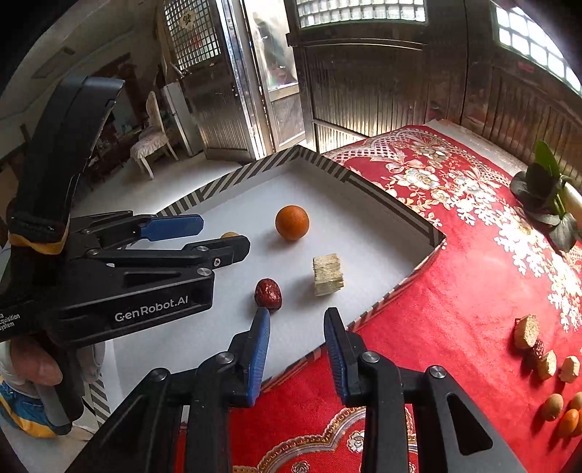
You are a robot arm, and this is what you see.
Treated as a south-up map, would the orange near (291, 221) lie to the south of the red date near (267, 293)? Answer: Yes.
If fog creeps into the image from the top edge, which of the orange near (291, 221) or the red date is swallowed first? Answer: The orange.
